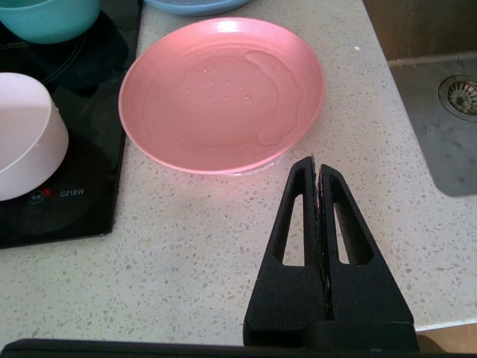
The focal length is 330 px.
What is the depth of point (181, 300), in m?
0.264
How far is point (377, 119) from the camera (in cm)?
33.3
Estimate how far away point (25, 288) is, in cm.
27.6
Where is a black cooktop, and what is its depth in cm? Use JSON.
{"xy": [38, 219], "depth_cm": 29.4}
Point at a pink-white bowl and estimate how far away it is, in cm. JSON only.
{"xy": [5, 134], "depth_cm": 30.1}
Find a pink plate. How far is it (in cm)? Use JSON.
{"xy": [221, 94], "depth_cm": 34.7}
